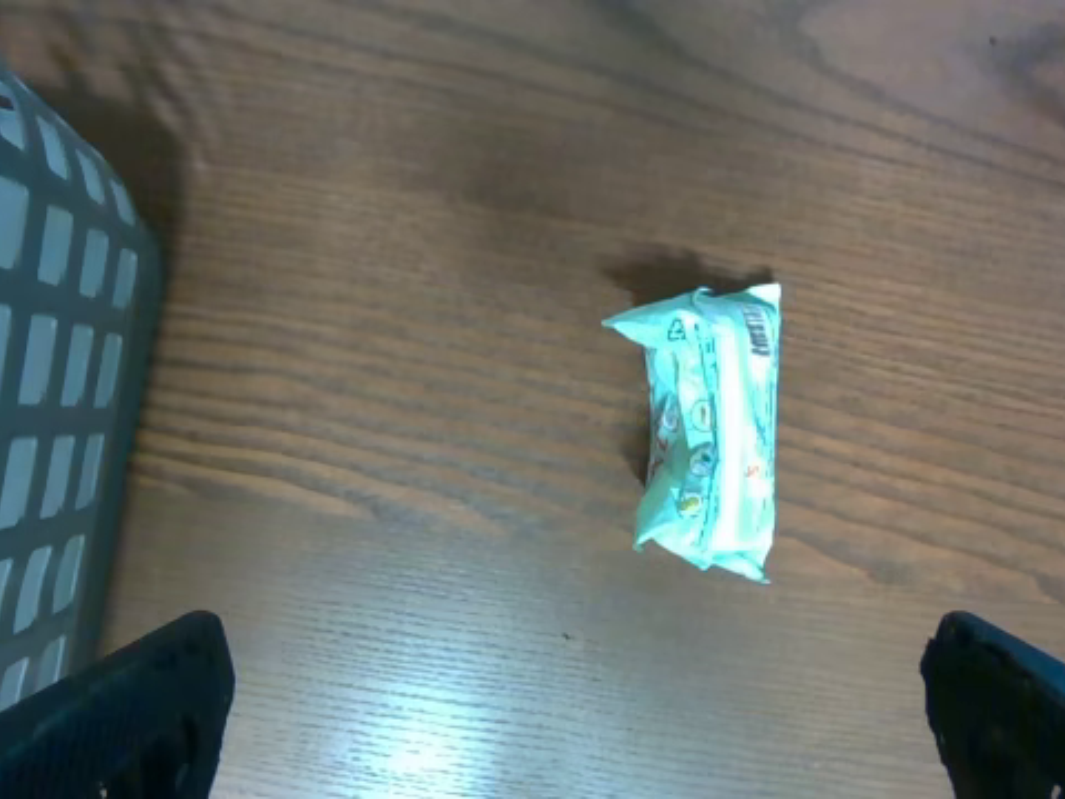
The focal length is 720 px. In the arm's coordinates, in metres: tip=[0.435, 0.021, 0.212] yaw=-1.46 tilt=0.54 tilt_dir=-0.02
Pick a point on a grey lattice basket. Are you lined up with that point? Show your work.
Grey lattice basket: pixel (5, 254)
Spot straight below the gripper: (528, 520)
Gap right in the picture ≈ -0.142 m
Gap up in the picture ≈ 0.080 m
Picture right, in the arm's axes = (cos(yaw), sin(yaw)) = (cos(-1.46), sin(-1.46)) = (0.111, -0.994)
Picture up, in the arm's axes = (-sin(yaw), cos(yaw)) = (0.994, 0.111)
Move = gap right * picture right + gap up * picture up = -0.142 * (0.111, -0.994) + 0.080 * (0.994, 0.111) = (0.064, 0.150) m
Target = tip + move = (0.435, 0.021) + (0.064, 0.150) = (0.499, 0.171) m
Length of the move = sqrt(0.064^2 + 0.150^2) = 0.163 m
Lined up (within 0.02 m)? 0.163 >= 0.02, so no
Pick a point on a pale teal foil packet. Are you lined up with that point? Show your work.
Pale teal foil packet: pixel (706, 334)
Spot straight below the gripper: (528, 520)
Gap right in the picture ≈ 0.068 m
Gap up in the picture ≈ 0.076 m
Picture right, in the arm's axes = (cos(yaw), sin(yaw)) = (cos(-1.46), sin(-1.46)) = (0.111, -0.994)
Picture up, in the arm's axes = (-sin(yaw), cos(yaw)) = (0.994, 0.111)
Move = gap right * picture right + gap up * picture up = 0.068 * (0.111, -0.994) + 0.076 * (0.994, 0.111) = (0.083, -0.059) m
Target = tip + move = (0.435, 0.021) + (0.083, -0.059) = (0.518, -0.038) m
Length of the move = sqrt(0.083^2 + (-0.059)^2) = 0.102 m
Lined up (within 0.02 m)? 0.102 >= 0.02, so no
